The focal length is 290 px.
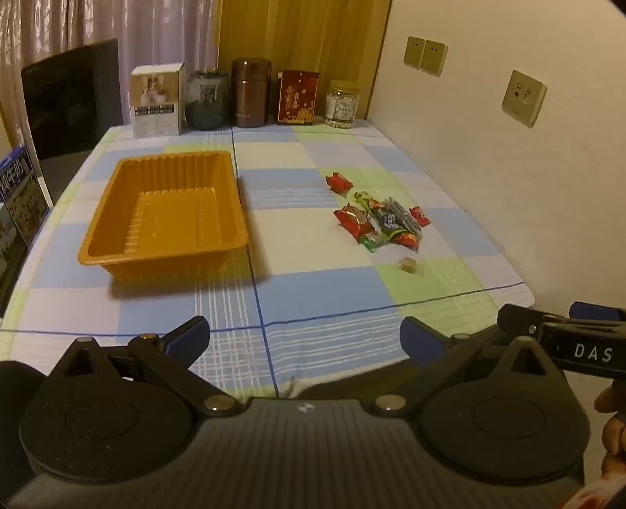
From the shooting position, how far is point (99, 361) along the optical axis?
0.220 ft

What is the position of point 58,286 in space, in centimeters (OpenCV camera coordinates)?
(-35.1, 5.5, 30.4)

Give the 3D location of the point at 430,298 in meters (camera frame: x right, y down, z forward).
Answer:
(0.182, 0.072, 0.388)

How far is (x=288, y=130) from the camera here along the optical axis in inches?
30.59

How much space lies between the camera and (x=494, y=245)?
503 millimetres

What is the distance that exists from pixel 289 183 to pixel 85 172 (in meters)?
0.478

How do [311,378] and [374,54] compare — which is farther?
[374,54]

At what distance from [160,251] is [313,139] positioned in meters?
0.569

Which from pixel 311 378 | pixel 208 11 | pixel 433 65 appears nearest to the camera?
pixel 311 378

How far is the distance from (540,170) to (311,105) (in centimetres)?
62.9

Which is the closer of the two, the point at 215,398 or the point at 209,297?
the point at 215,398

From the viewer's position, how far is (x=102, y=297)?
311 millimetres

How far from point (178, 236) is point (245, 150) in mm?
327

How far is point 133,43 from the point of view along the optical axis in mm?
1107

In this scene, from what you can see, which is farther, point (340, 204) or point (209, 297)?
point (340, 204)

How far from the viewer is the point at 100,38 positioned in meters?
1.003

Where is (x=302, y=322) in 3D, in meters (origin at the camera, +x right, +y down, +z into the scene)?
(-0.002, 0.089, 0.339)

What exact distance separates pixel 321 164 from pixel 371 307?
387 mm

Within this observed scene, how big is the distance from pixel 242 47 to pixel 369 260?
2.300 ft

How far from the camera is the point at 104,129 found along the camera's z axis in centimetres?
79.7

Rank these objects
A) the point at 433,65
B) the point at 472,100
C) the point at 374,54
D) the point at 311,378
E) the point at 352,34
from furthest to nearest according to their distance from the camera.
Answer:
the point at 374,54 → the point at 352,34 → the point at 433,65 → the point at 472,100 → the point at 311,378

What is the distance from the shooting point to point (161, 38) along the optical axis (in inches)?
45.53

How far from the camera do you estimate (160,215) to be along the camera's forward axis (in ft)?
1.470
